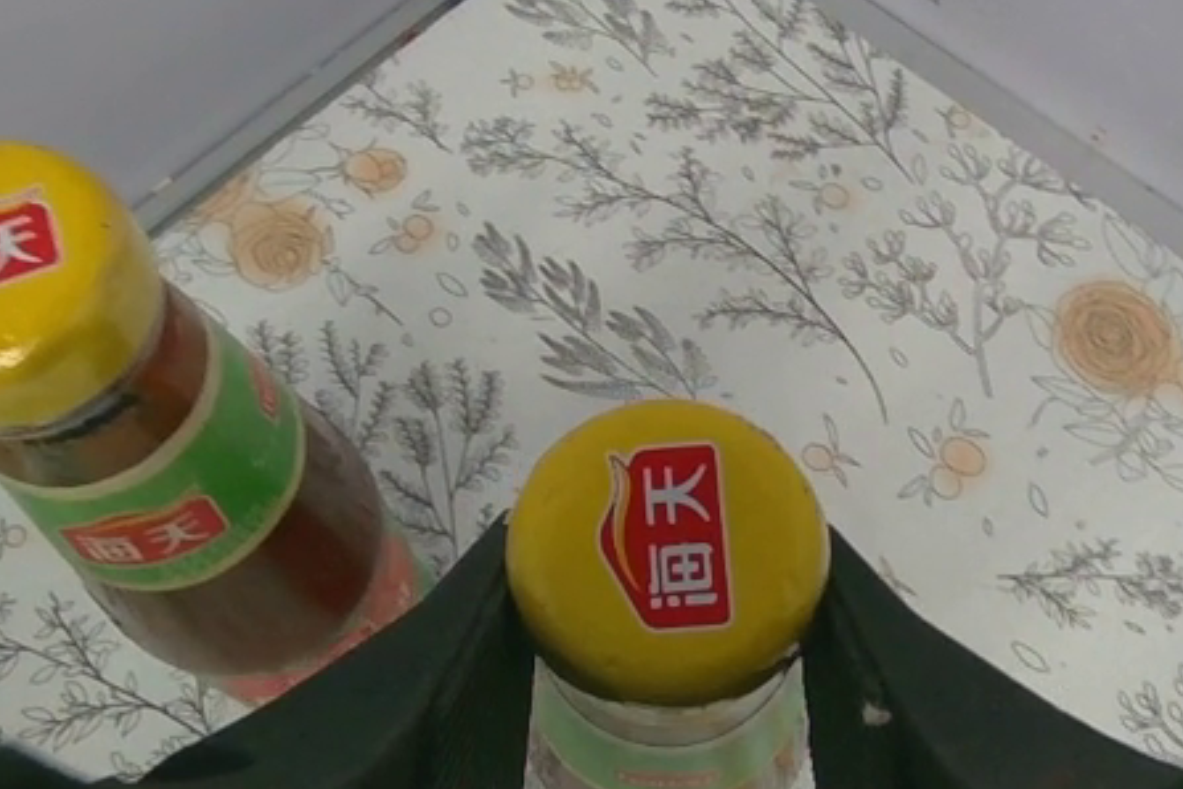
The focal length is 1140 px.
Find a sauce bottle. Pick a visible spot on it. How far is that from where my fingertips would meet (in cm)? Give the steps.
Where the fingertips would meet: pixel (677, 545), depth ≈ 14.9 cm
Sauce bottle: pixel (6, 311), depth ≈ 12.1 cm
Forward = object depth − fingertip depth = 12.1 − 14.9 = -2.8 cm
Right of the fingertips ≈ -7.2 cm
Down from the fingertips ≈ -2.8 cm
Distance = √(forward² + right² + down²) = √((-2.8)² + (-7.2)² + (-2.8)²) = 8.2 cm
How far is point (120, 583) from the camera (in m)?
0.17
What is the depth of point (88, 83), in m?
0.34
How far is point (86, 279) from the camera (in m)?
0.12
